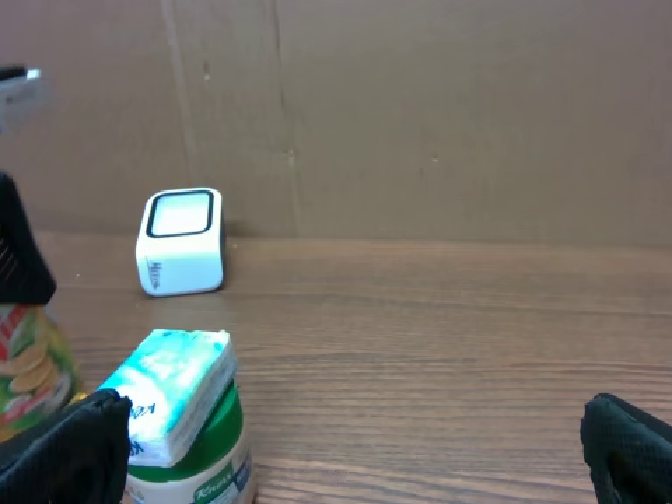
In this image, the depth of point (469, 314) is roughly 17.9 inches.
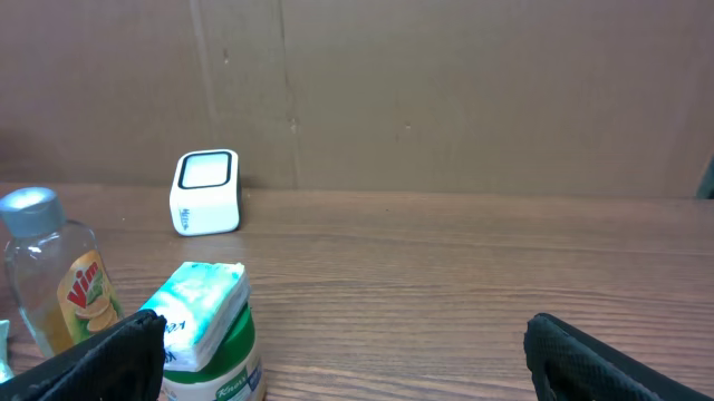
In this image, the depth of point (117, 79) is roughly 24.3 inches.
